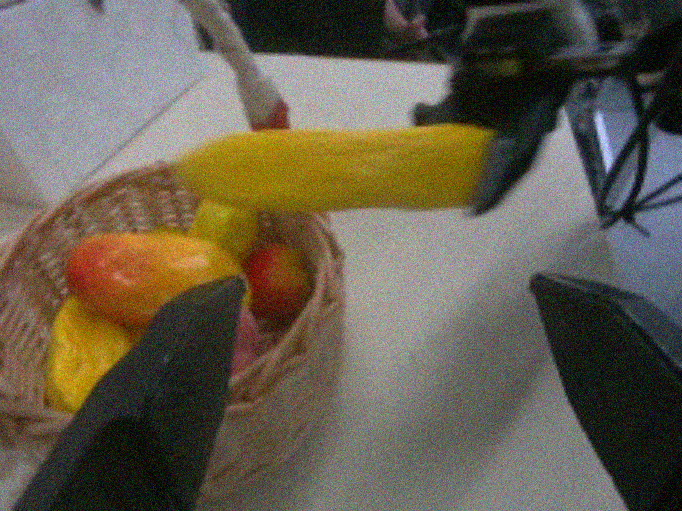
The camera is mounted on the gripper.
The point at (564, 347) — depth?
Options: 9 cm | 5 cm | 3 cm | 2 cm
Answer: 9 cm
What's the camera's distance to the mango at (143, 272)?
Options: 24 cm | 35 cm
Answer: 24 cm
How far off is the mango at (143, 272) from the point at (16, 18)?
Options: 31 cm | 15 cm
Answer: 31 cm
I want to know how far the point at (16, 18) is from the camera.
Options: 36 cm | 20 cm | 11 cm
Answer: 36 cm
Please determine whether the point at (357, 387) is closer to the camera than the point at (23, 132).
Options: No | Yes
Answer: Yes
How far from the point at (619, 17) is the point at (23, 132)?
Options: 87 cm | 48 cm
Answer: 48 cm
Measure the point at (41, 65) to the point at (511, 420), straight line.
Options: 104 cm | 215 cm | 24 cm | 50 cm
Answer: 50 cm
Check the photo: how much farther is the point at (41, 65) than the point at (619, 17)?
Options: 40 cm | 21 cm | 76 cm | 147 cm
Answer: 21 cm
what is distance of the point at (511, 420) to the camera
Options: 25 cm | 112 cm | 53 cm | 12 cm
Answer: 25 cm
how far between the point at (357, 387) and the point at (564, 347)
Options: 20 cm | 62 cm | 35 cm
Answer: 20 cm
